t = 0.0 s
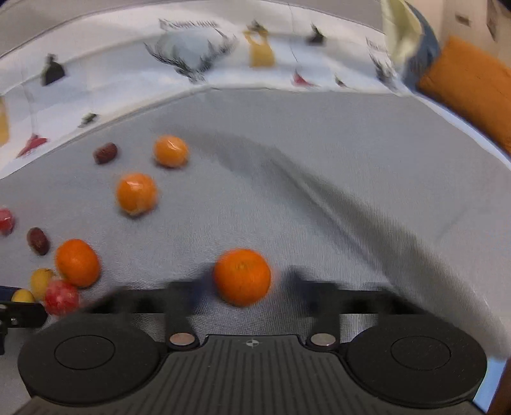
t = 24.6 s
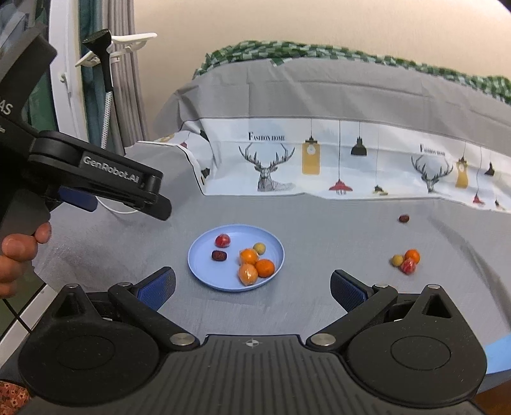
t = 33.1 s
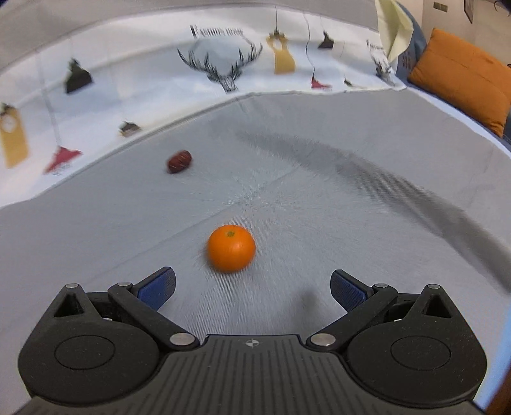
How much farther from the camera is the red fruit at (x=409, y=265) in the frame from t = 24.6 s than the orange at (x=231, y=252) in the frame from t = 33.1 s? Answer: 247 mm.
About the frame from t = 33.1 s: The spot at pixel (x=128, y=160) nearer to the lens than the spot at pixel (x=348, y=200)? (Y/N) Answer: N.
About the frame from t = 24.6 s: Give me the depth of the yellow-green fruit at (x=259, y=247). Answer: Around 510 mm.
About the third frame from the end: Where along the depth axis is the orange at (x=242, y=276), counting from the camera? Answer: Around 131 mm.
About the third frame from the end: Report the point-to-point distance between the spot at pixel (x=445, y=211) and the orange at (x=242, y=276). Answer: Around 245 mm.
